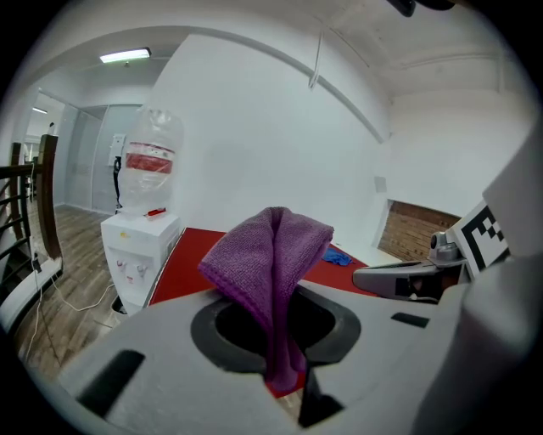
<question>If I'm looking through this camera, how far away is pixel (272, 192)?</question>
<answer>The depth is 0.872 metres.</answer>
<question>If I'm looking through this camera, how far away is pixel (342, 216)?</question>
<answer>The depth is 1.214 metres.</answer>
<question>If I'm looking through this camera, how far away is pixel (308, 259)?</question>
<answer>The depth is 0.094 metres.</answer>
<question>If I'm looking through this camera, how far away is pixel (327, 175)?</question>
<answer>The depth is 1.019 metres.</answer>
<question>If I'm looking through this camera, how far away is pixel (225, 147)?</question>
<answer>The depth is 0.682 metres.</answer>
<question>If I'm looking through this camera, how far away is pixel (265, 167)?</question>
<answer>The depth is 0.807 metres.</answer>
